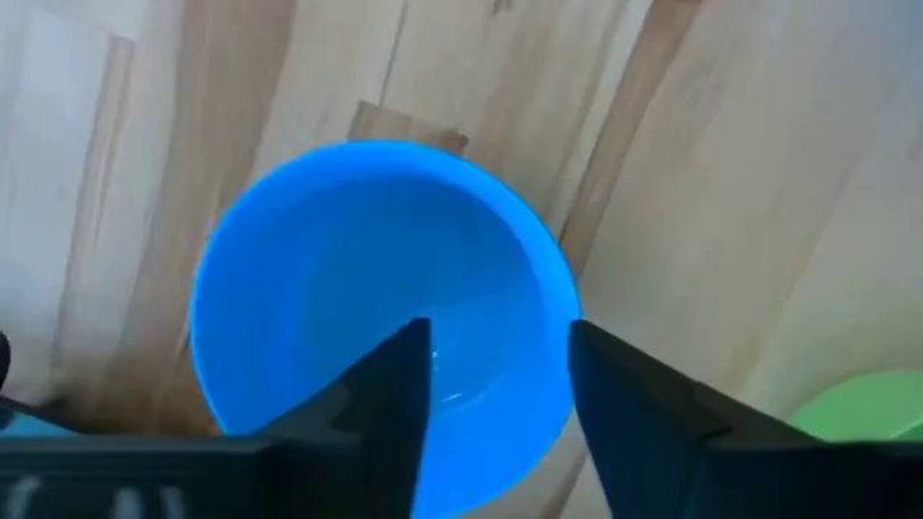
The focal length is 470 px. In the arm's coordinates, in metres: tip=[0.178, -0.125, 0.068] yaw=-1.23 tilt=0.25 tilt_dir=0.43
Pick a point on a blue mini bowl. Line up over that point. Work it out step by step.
Blue mini bowl: at (384, 294)
Where the gripper would land: (497, 305)
Offset right in the picture ≈ -0.040 m
Offset up in the picture ≈ 0.005 m
Picture right, in the arm's axes = (cos(yaw), sin(yaw)) = (cos(-1.23), sin(-1.23)) = (0.334, -0.942)
Picture up, in the arm's axes = (-sin(yaw), cos(yaw)) = (0.942, 0.334)
Move = offset right × picture right + offset up × picture up = -0.040 × (0.334, -0.942) + 0.005 × (0.942, 0.334) = (-0.009, 0.039) m
Target = tip + move = (0.178, -0.125) + (-0.009, 0.039) = (0.169, -0.086) m
Distance to move = √((-0.009)² + 0.039²) = 0.040 m
Lined up before the move (within 0.02 m)? 0.040 ≥ 0.02, so no
